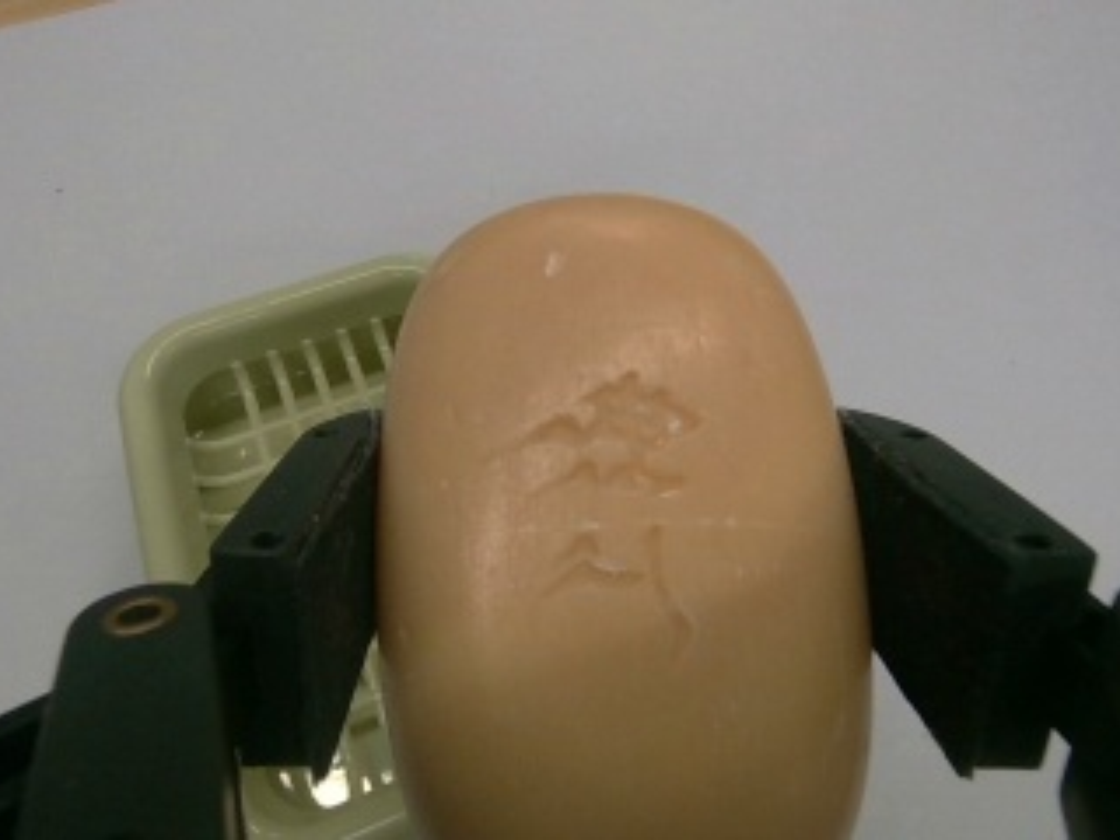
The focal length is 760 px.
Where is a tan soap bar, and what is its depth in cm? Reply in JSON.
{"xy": [624, 614], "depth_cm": 7.2}
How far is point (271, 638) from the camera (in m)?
0.067
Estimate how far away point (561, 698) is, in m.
0.071
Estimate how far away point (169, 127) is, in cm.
25.1
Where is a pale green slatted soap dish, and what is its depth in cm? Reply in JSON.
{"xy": [274, 362], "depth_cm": 18.7}
